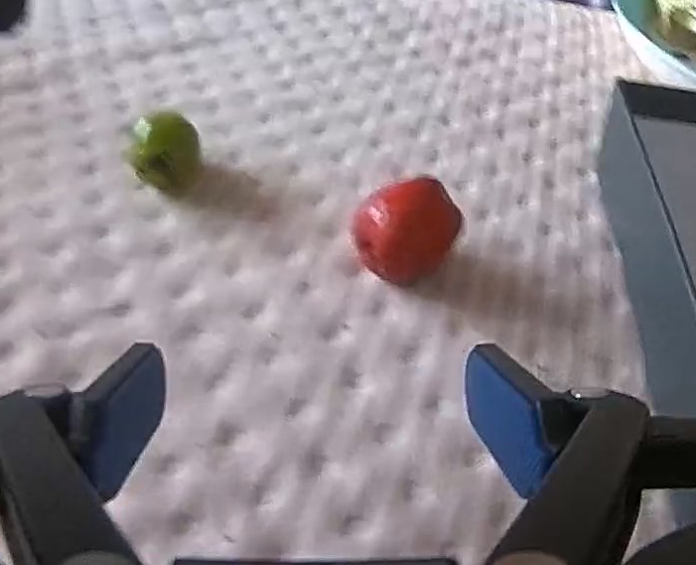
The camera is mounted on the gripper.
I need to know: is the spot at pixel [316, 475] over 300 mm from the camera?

No.

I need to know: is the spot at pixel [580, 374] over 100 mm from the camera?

Yes.

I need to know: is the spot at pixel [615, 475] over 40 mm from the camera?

Yes.

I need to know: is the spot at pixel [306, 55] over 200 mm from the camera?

Yes.

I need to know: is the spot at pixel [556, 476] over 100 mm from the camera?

No.

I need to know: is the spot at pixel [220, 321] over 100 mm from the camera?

Yes.

